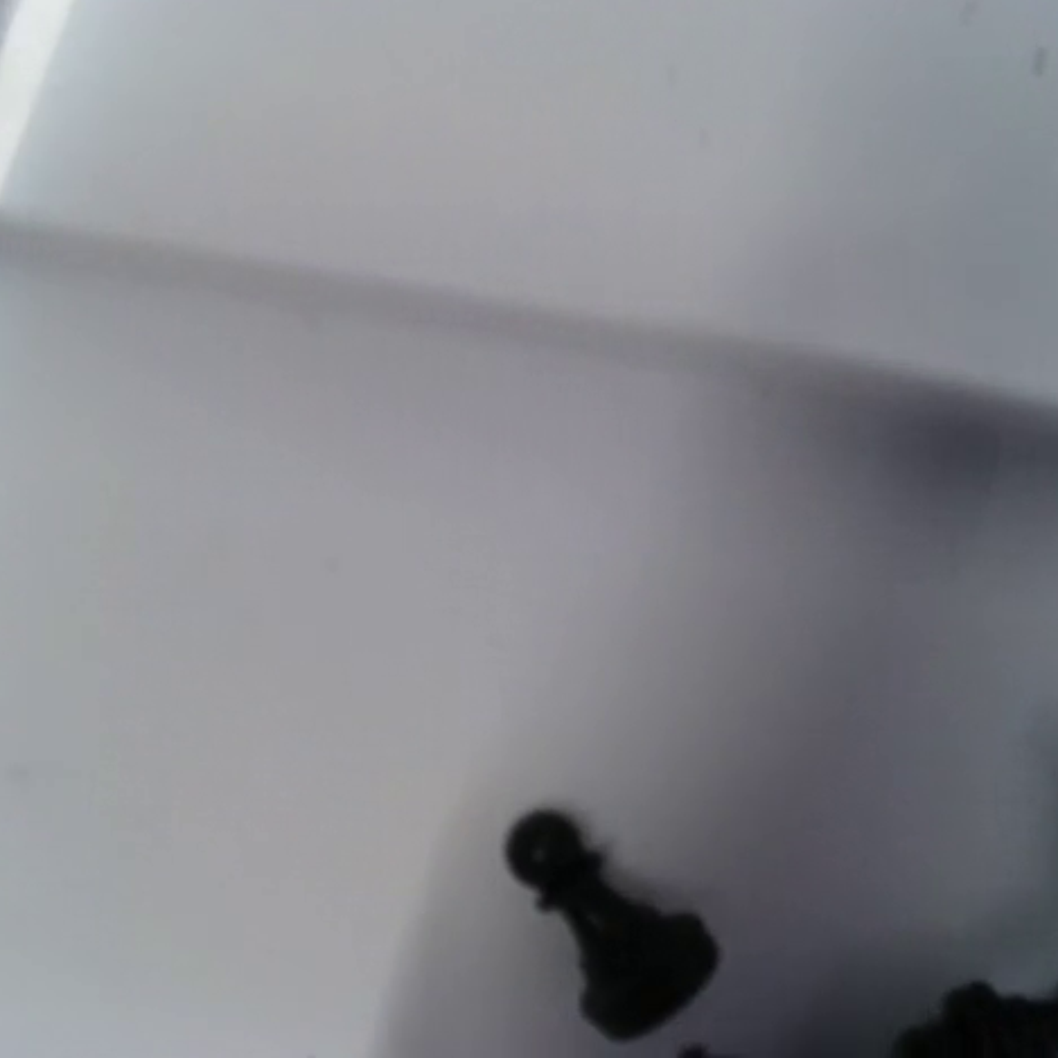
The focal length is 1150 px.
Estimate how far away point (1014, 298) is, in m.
0.118
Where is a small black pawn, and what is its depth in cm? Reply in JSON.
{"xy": [648, 962], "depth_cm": 11.5}
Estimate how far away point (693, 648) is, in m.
0.118
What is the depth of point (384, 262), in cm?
11.0
